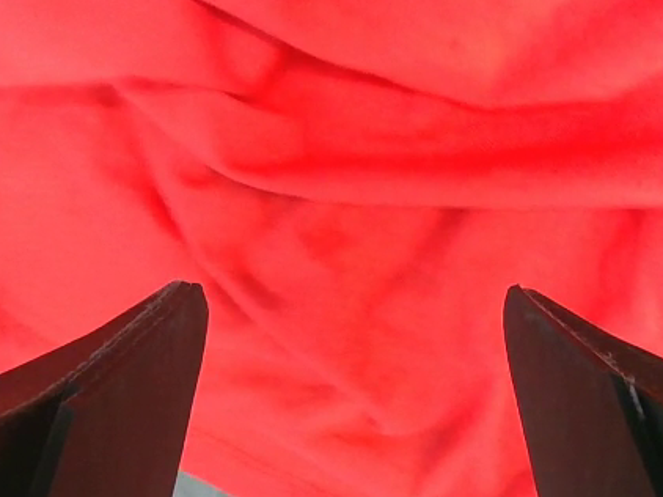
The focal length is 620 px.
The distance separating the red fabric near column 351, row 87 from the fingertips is 0.079m.
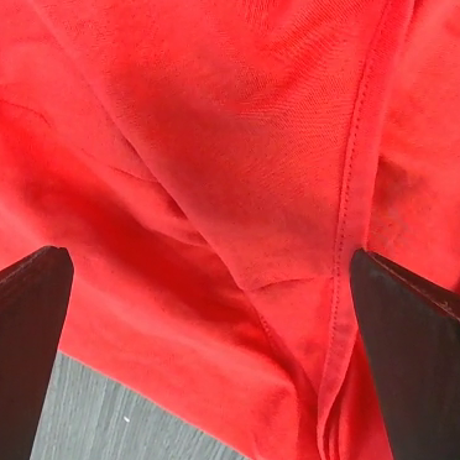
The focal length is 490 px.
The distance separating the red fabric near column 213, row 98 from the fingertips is 0.049m.
